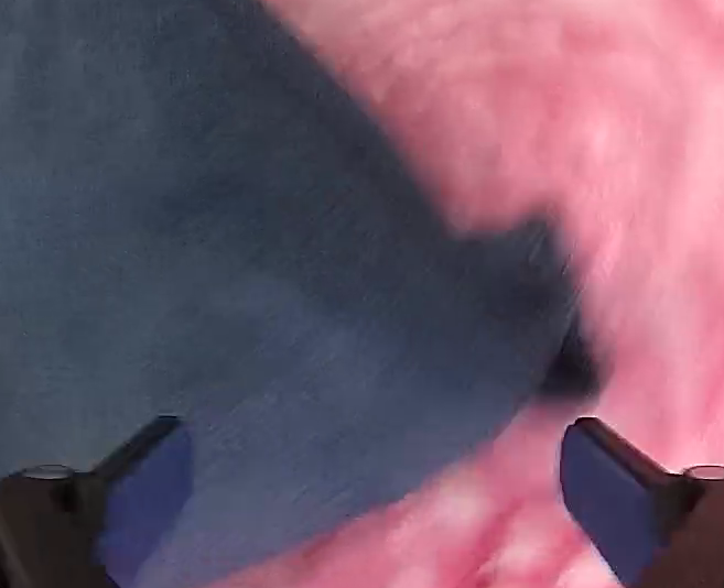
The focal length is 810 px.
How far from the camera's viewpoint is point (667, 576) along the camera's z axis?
7.2 cm

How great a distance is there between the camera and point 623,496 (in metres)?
0.106

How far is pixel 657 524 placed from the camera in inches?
3.69

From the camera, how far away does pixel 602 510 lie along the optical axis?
11.2cm

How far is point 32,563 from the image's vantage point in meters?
0.074

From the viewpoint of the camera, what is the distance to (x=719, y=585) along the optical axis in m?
0.070

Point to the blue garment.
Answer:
[151,178]
